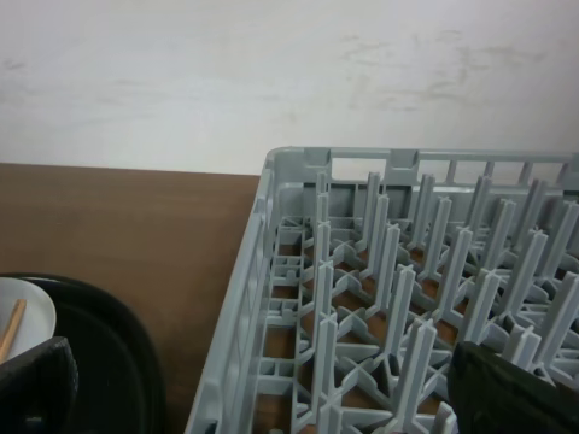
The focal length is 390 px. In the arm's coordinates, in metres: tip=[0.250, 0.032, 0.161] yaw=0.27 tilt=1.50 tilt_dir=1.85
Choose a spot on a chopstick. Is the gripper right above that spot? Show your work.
Chopstick: at (19, 305)
Where the gripper would land: below the image
Error right in the image ≈ -0.220 m
Error up in the image ≈ 0.197 m
Image right, in the arm's axes = (cos(yaw), sin(yaw)) = (cos(0.27), sin(0.27)) = (0.964, 0.267)
Image up, in the arm's axes = (-sin(yaw), cos(yaw)) = (-0.267, 0.964)
Move = error right × image right + error up × image up = -0.220 × (0.964, 0.267) + 0.197 × (-0.267, 0.964) = (-0.265, 0.131) m
New position = tip + move = (0.250, 0.032) + (-0.265, 0.131) = (-0.015, 0.163) m
Distance to move = √((-0.265)² + 0.131²) = 0.296 m
Lined up (within 0.02 m)? 0.296 ≥ 0.02, so no
